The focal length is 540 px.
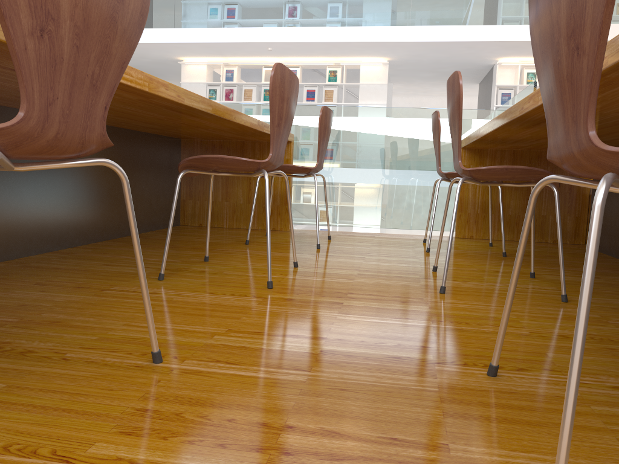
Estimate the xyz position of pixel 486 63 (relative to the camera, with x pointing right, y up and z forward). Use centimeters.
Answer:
(297, 282, 897)

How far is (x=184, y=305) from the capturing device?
1406 mm

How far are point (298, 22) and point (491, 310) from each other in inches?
293

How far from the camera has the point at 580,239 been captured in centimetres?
323

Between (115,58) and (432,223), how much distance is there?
2036mm

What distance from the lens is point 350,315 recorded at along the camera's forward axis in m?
1.37

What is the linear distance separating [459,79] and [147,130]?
5.73 ft

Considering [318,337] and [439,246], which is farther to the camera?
[439,246]

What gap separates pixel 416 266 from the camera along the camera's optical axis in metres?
2.18

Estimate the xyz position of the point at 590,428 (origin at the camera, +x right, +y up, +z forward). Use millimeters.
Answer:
(408, -285, 779)

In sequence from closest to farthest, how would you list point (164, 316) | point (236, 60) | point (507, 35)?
point (164, 316), point (507, 35), point (236, 60)

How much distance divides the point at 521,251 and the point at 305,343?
472mm

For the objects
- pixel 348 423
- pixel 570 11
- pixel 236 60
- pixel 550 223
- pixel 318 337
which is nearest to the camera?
pixel 570 11

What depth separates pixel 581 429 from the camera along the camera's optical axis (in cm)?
78

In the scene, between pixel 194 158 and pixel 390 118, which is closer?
pixel 194 158

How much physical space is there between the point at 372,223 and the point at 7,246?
2.12 metres

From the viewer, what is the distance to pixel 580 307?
583 mm

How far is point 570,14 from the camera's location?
646mm

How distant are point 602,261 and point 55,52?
2.56 m

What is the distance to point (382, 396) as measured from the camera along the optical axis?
2.84 feet

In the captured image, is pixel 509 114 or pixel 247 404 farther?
pixel 509 114

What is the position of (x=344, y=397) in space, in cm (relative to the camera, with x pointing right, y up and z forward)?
(6, -26, 85)

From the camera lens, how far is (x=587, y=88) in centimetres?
63
